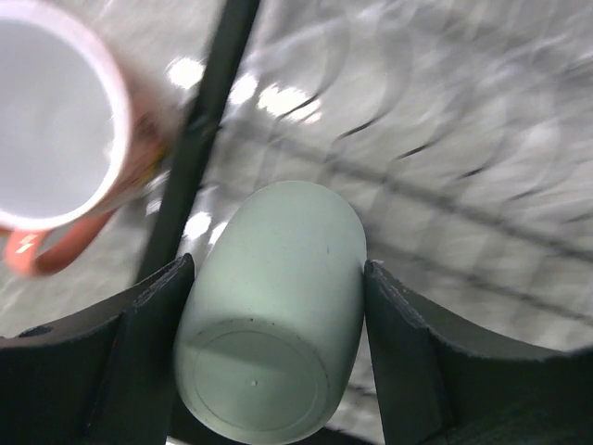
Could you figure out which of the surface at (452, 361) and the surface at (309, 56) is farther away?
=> the surface at (309, 56)
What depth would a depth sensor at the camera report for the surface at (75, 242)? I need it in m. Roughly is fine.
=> ~0.19 meters
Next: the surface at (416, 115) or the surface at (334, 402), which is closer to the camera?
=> the surface at (334, 402)
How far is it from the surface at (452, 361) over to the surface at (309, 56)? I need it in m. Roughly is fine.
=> ~0.21 meters
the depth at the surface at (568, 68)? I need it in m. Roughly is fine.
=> ~0.21 meters
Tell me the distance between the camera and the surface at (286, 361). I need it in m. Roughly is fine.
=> ~0.10 meters
